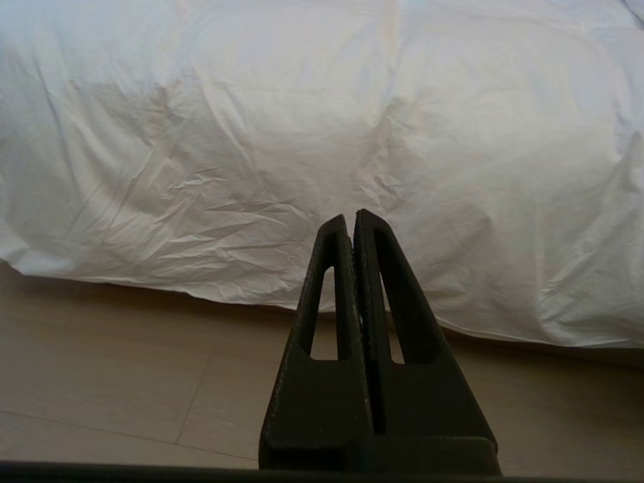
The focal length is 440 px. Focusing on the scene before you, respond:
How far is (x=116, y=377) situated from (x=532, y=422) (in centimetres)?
83.1

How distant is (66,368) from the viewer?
2.885ft

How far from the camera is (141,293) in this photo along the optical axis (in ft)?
3.380

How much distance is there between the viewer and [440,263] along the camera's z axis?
64.3 centimetres

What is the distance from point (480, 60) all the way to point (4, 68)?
0.697 meters

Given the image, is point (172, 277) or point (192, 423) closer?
point (172, 277)

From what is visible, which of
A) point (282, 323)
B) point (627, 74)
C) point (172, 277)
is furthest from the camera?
point (282, 323)

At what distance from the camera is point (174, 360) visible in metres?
0.909

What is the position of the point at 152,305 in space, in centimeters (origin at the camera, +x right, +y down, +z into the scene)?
(-39.1, 14.8, 100.8)

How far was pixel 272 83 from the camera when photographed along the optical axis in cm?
61.2

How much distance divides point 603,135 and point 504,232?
0.169 meters

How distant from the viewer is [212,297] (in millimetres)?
768

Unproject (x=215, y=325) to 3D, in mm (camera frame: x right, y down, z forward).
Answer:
(-239, 188, 977)

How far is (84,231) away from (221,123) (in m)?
0.293

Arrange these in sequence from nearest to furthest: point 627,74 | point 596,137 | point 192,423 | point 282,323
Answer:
point 596,137
point 627,74
point 192,423
point 282,323

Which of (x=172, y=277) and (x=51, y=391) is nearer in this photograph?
(x=172, y=277)

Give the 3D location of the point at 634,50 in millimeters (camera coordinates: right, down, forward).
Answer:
(460, -281, 660)

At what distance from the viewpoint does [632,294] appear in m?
0.613

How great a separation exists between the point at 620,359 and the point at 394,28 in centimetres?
82.1

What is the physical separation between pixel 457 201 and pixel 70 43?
1.983 ft

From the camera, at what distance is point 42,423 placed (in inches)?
31.40

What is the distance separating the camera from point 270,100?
60.5cm

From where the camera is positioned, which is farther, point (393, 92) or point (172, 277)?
point (172, 277)
